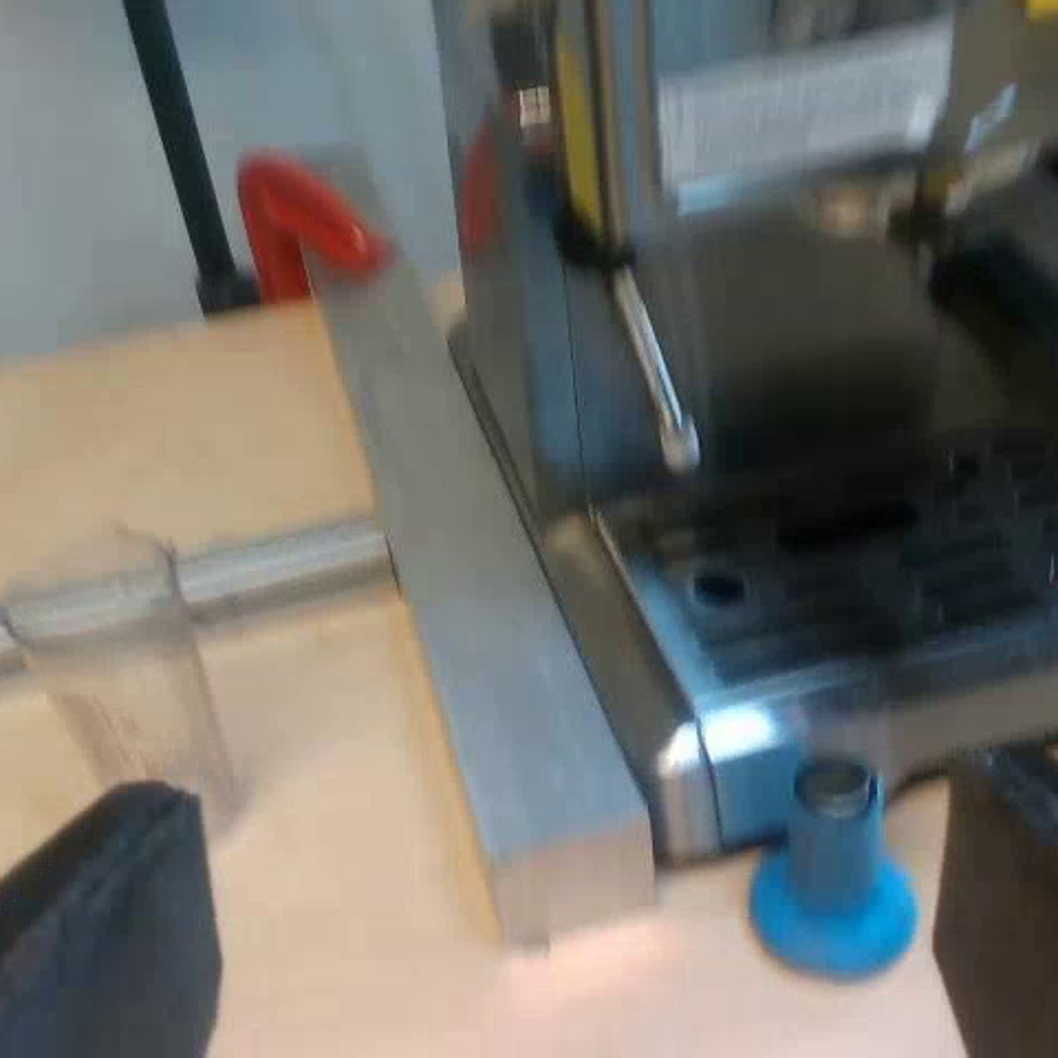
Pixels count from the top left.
What depth would a depth sensor at the camera report for the drip tray, in millimeters? Number only.
Answer:
455
narrower than 82 millimeters, the blue tamper? Yes or no?
Answer:
yes
What is the depth value of the aluminium bar, in millimeters? Number only.
Answer:
460
